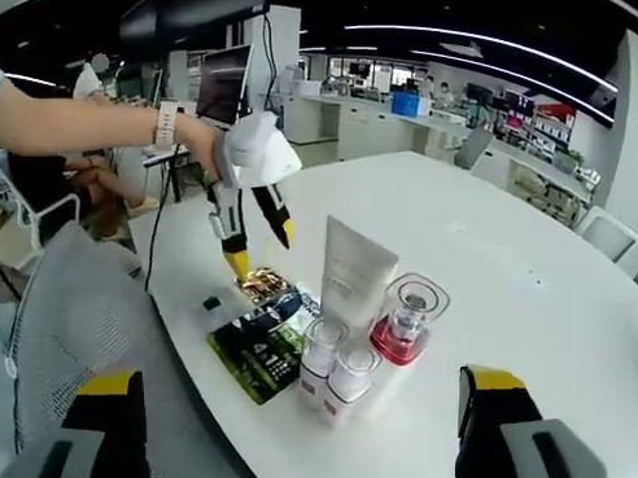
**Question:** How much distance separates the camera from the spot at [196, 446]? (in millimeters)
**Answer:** 193 millimeters.

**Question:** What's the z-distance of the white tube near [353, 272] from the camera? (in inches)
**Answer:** 7.2 inches.

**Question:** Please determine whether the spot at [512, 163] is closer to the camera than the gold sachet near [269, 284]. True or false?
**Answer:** False.

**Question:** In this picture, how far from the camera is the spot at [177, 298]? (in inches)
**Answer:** 13.6 inches.

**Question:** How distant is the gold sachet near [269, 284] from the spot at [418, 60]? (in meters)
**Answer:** 6.028 meters.

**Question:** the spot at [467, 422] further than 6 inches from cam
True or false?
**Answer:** False.

